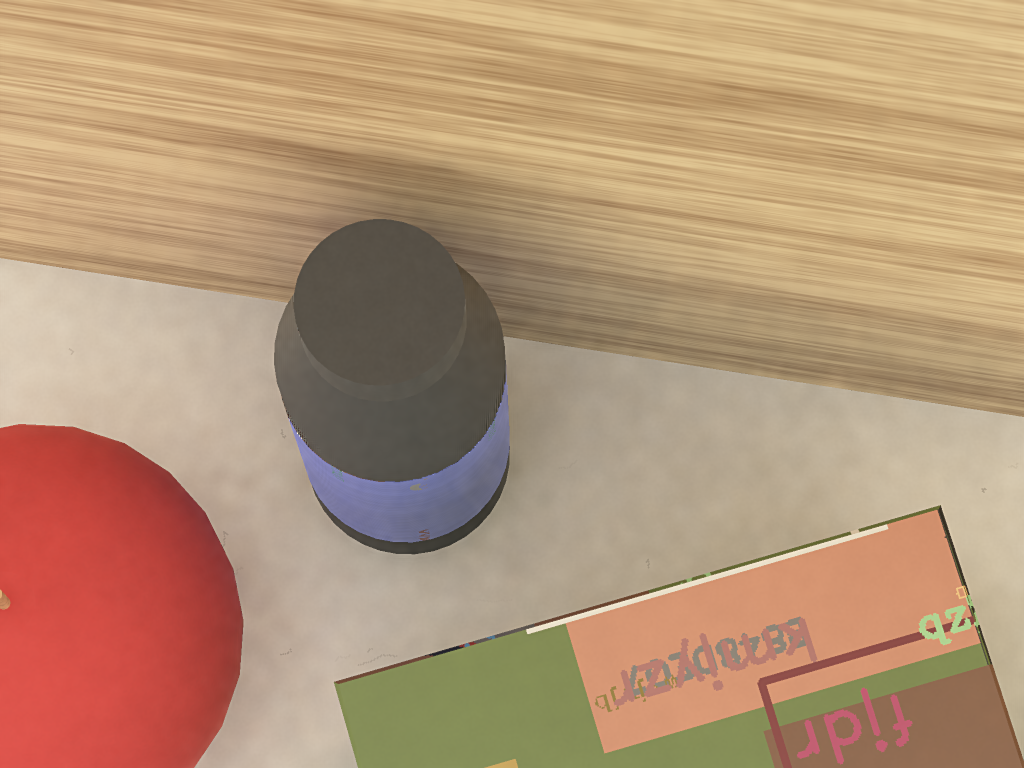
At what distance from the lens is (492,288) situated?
710 mm

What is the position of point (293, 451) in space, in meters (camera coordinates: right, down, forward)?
(-0.046, 0.014, 0.744)

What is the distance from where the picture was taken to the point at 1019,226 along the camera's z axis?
60.6 centimetres

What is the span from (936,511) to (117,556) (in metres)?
0.15

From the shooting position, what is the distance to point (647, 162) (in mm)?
605

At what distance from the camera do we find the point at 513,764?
650mm

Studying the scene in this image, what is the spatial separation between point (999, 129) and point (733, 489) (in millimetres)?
199

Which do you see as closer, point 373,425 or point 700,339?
point 373,425

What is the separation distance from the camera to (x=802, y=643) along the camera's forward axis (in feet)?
2.15

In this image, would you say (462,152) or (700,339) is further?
(700,339)

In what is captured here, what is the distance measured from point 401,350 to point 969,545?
17.6 cm

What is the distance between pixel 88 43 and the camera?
590 millimetres

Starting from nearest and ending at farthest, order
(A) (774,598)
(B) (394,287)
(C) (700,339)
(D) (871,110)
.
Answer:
1. (D) (871,110)
2. (B) (394,287)
3. (A) (774,598)
4. (C) (700,339)

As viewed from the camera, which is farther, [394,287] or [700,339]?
[700,339]

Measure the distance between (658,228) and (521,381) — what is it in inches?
4.27

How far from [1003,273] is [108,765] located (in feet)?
0.63

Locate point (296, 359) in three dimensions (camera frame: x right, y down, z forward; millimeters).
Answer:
(-39, -4, 638)

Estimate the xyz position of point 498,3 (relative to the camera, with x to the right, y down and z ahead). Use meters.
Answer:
(-0.002, -0.058, 0.535)

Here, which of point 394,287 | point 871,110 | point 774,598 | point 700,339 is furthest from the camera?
point 700,339

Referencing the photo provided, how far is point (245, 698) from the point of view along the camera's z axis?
73.3 cm

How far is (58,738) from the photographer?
662mm

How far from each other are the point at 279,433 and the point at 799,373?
0.363 feet

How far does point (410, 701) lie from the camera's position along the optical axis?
652mm
